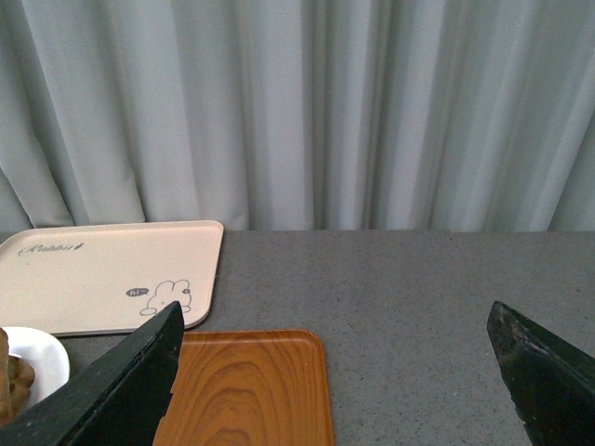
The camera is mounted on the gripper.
Not the pixel distance, the real one: how far is the spot at x=233, y=23 from the spot at x=543, y=50?
A: 47.0 centimetres
B: 29.6 centimetres
=> A
distance from the spot at x=291, y=270 to the spot at x=562, y=93?
A: 187.3 centimetres
B: 51.8 centimetres
C: 98.5 centimetres
D: 356.2 centimetres
=> B
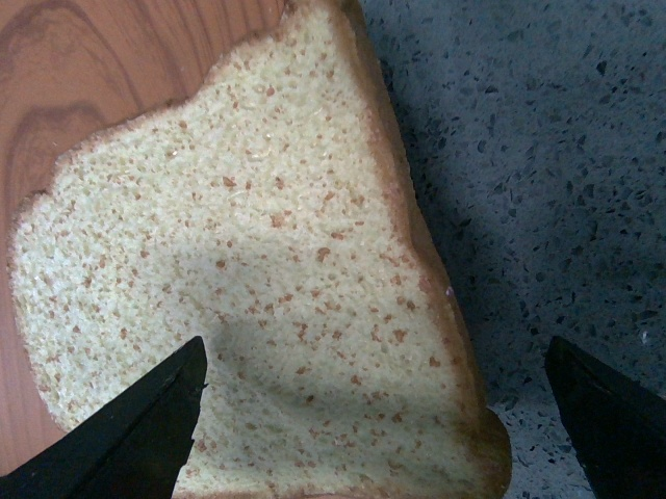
Not the pixel distance, the real one: how far is the spot at x=532, y=481 from the spot at x=210, y=146?
A: 12.3 centimetres
B: 20.2 centimetres
=> A
distance from the spot at x=252, y=50 to the spot at x=629, y=43?
A: 8.9 centimetres
B: 6.2 centimetres
=> A
